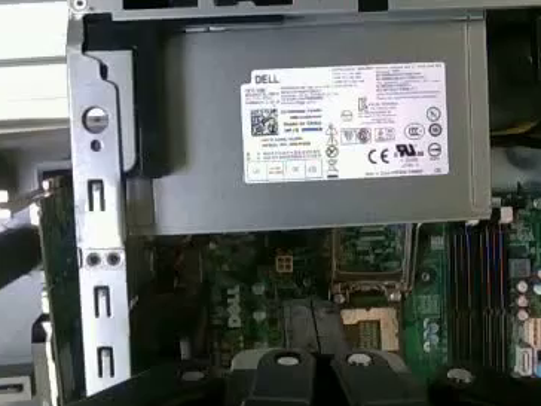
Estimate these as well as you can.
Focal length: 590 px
Of the narrow green strip at (x=55, y=286) and the surface at (x=406, y=314), which has the smaller depth? Use a full sentence.
Answer: Of the surface at (x=406, y=314) and the narrow green strip at (x=55, y=286), the one nearer the lens is the narrow green strip at (x=55, y=286).
distance from the narrow green strip at (x=55, y=286) to the surface at (x=299, y=222) in cm? Use a full sentence.
Answer: The 3D distance between the narrow green strip at (x=55, y=286) and the surface at (x=299, y=222) comes to 15.2 cm.
Okay, the surface at (x=299, y=222) versus the surface at (x=517, y=142): which one's closer to the camera? Use a full sentence.
Answer: Between the surface at (x=299, y=222) and the surface at (x=517, y=142), the one closer to the camera is the surface at (x=299, y=222).
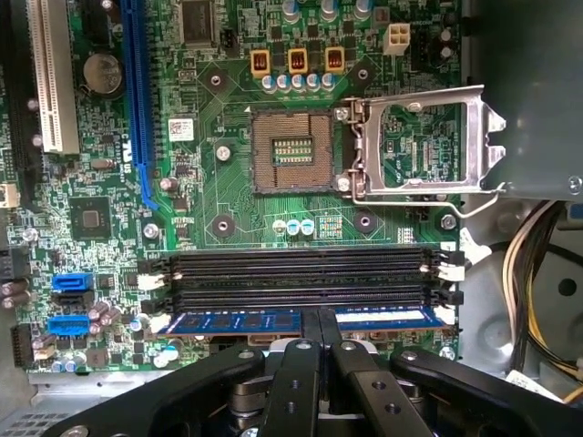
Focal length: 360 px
distance from the ram at (x=237, y=321) to the motherboard at (x=228, y=196) in cm? Use a full sentence.
Answer: The 3D distance between the ram at (x=237, y=321) and the motherboard at (x=228, y=196) comes to 6.4 cm.
